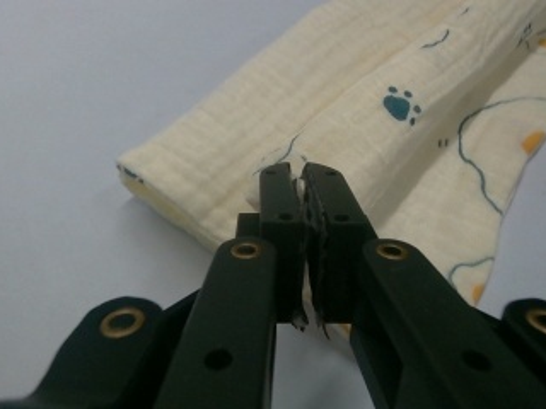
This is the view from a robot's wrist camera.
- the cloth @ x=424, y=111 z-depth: 5.9 inches
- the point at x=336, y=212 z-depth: 3.4 inches
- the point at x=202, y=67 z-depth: 8.5 inches
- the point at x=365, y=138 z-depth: 5.3 inches
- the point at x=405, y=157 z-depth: 5.6 inches
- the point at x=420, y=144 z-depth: 5.9 inches
